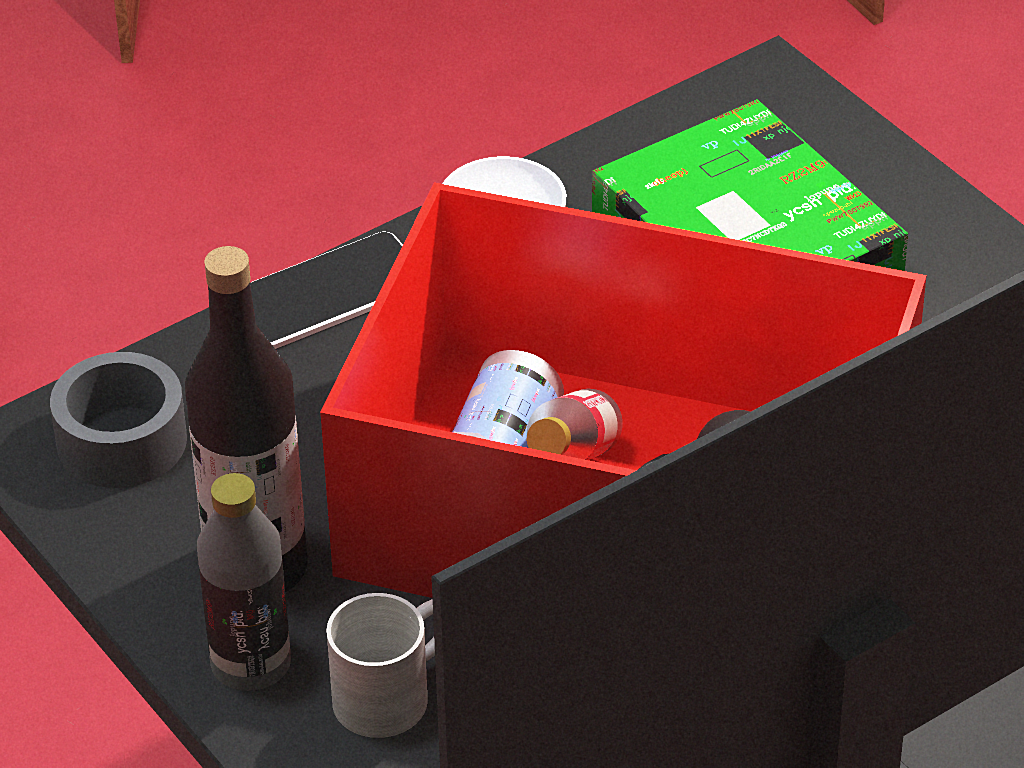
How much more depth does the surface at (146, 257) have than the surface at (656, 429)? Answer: The surface at (146, 257) is 1.32 m farther back.
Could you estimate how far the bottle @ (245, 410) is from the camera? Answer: I'd estimate 2.26 m.
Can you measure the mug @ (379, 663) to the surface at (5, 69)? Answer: roughly 2.02 m
